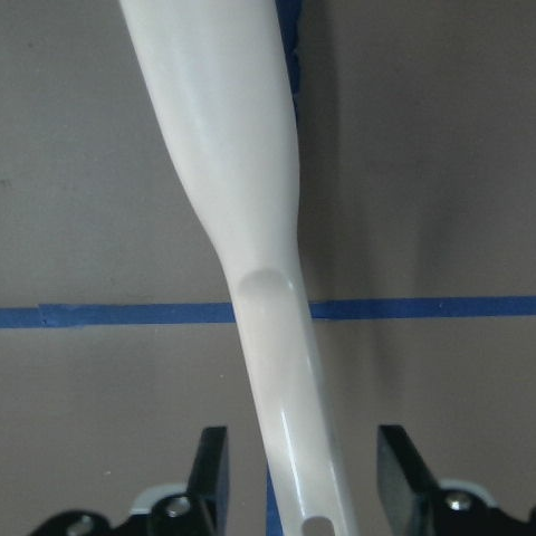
**Can you tell me the distance from the gripper's fingers to the white brush at column 229, row 168?**
3.6 inches.

